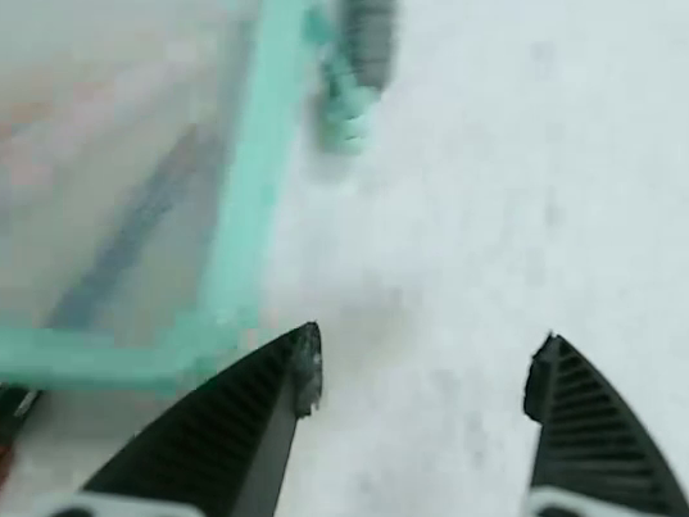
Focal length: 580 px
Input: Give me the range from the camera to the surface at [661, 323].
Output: 6.9 inches.
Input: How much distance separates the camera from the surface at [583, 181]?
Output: 7.1 inches.
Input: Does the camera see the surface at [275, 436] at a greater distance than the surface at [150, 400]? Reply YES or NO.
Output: NO.
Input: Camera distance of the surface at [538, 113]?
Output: 7.3 inches.
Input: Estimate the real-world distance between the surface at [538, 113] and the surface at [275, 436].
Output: 5.3 inches.
